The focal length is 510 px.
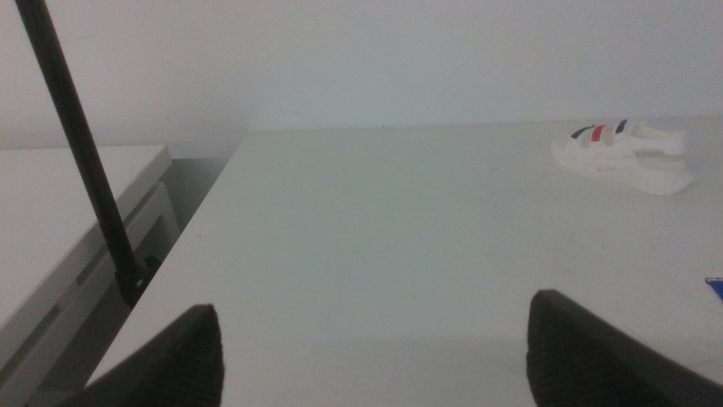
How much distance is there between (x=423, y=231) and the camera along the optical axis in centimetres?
43.0

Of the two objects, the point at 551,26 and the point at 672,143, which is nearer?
the point at 672,143

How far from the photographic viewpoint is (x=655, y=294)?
0.342 metres

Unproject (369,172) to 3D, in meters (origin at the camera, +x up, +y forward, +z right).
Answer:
(0.035, 0.534, 0.003)

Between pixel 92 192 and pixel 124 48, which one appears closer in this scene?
pixel 92 192

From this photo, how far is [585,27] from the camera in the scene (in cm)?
56.1

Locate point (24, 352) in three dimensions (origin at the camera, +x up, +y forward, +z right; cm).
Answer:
(-11.0, 38.4, -25.7)

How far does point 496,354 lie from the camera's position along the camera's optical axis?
0.307 meters

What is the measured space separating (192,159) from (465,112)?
14.13 inches

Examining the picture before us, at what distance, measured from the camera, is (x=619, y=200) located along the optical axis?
44.8 cm

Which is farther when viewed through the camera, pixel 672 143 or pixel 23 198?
pixel 23 198

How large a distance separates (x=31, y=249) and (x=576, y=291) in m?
0.444

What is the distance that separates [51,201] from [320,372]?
14.81 inches

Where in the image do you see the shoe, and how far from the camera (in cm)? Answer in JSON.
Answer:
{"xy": [624, 156], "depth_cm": 46.8}

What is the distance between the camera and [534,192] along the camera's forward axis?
18.57 inches

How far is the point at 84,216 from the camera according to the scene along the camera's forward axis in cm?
48.6

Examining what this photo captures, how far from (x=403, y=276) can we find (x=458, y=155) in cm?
21.5

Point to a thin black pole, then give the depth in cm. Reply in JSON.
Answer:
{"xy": [85, 158], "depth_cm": 42.5}

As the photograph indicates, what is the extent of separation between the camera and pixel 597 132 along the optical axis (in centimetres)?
48.5
